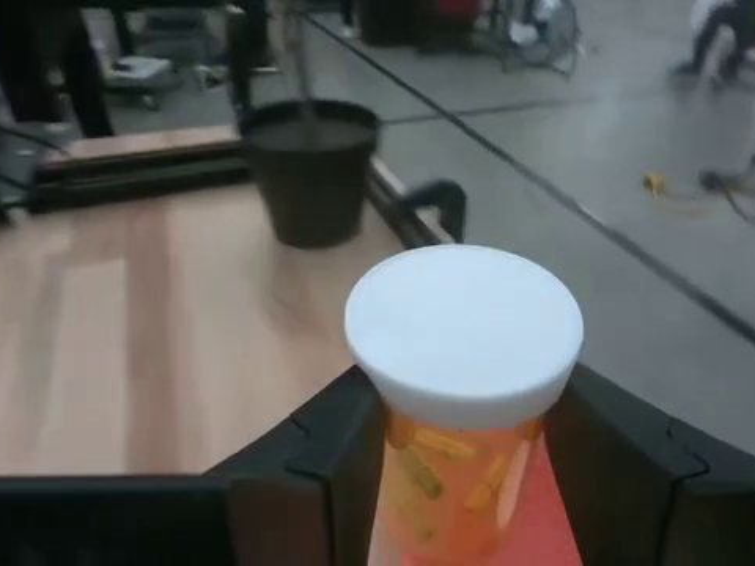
Quick one: the black pot near (316, 170) narrower than 5 cm? Answer in JSON. Answer: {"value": false}
Compared with the white cap near (464, 334), is the black pot near (316, 170) on the right or the left in the picture? Answer in JSON. Answer: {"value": "left"}
Which is it for the black pot near (316, 170) to reach the white cap near (464, 334): farther from the camera, or closer to it? Answer in JSON. Answer: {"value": "closer"}
To bring the black pot near (316, 170) over to the white cap near (464, 334), does the robot need to move it down or up in the image? Answer in JSON. Answer: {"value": "down"}
